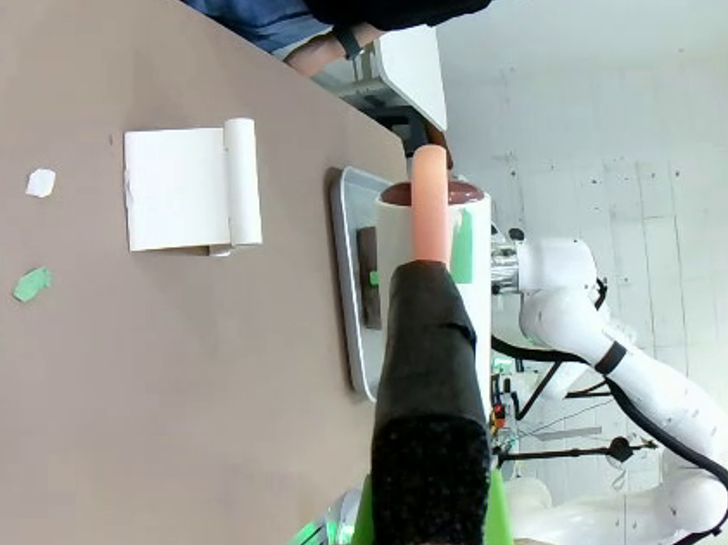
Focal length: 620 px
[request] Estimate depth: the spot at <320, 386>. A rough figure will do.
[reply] The camera is 82 centimetres from the spot at <320, 386>.
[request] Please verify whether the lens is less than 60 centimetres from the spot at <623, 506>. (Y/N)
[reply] N
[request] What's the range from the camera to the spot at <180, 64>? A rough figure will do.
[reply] Its depth is about 59 centimetres.
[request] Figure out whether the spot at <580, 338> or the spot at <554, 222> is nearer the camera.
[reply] The closer one is the spot at <580, 338>.
